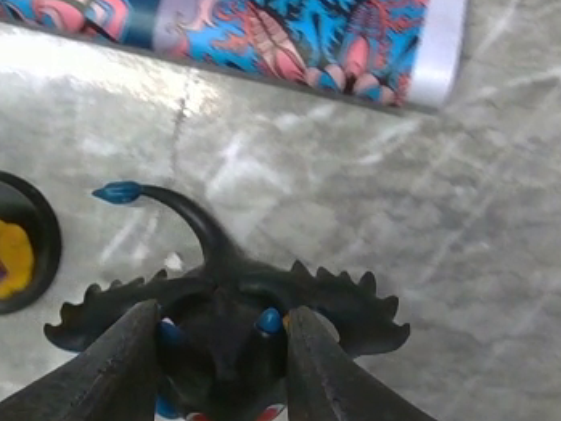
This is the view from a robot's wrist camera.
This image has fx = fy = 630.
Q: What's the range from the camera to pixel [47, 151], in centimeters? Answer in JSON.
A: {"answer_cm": 19.6}
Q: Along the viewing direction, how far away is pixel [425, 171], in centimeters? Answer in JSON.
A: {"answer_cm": 19.8}
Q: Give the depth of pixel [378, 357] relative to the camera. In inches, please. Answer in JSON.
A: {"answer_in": 8.0}
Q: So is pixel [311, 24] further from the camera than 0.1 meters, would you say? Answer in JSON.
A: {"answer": true}
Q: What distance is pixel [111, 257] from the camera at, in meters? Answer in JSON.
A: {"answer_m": 0.198}
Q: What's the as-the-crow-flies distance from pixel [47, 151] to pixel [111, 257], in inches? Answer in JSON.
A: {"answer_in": 1.5}
